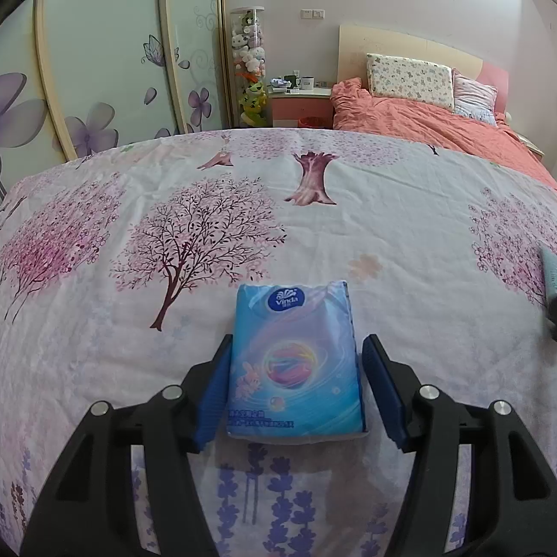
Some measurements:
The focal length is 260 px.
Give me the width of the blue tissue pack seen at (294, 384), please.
5.1 centimeters.

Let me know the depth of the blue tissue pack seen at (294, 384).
9.5 centimeters.

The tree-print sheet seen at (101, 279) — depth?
14.8 centimeters.

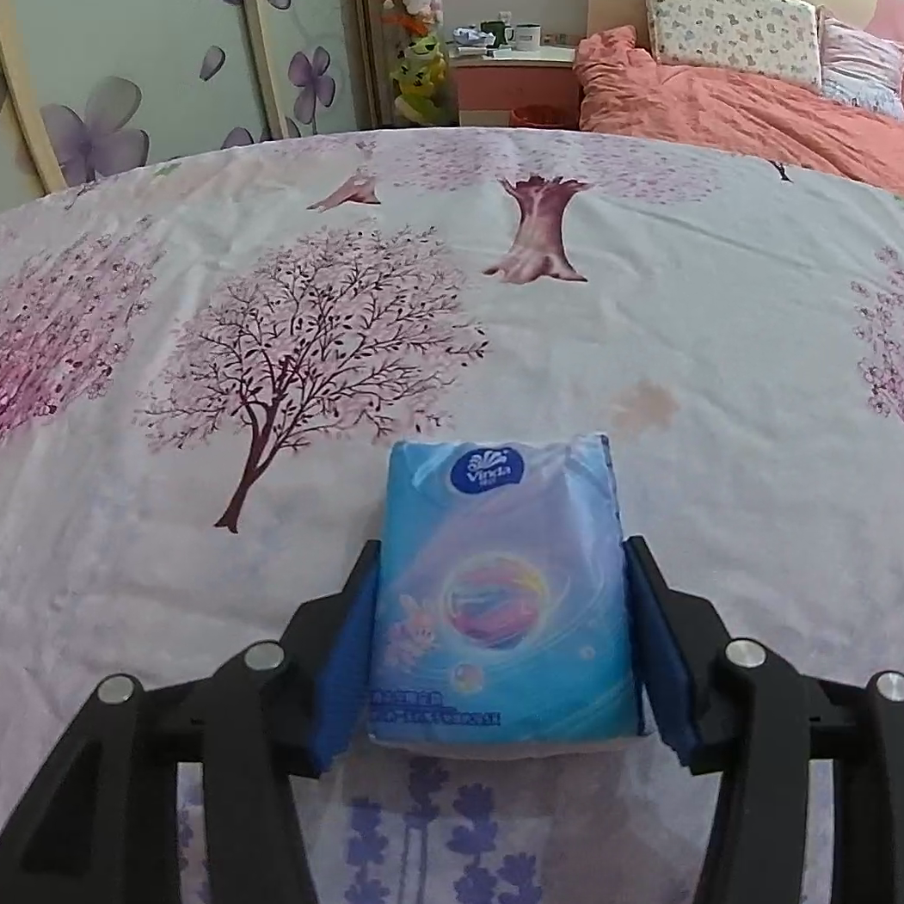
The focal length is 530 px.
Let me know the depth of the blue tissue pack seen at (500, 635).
9.6 centimeters.

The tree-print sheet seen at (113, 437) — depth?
15.0 centimeters.

